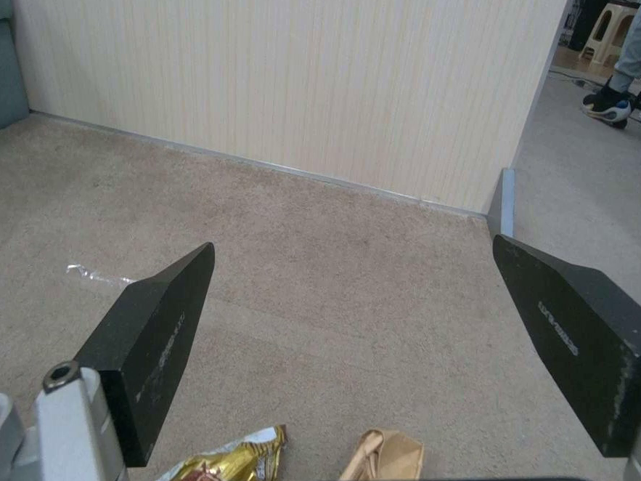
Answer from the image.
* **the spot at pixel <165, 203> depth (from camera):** 30.5 in
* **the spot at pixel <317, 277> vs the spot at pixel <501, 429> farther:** the spot at pixel <317, 277>
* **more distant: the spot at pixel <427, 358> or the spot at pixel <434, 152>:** the spot at pixel <434, 152>
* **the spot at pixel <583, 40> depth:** 174.3 in
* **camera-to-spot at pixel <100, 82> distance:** 36.3 in
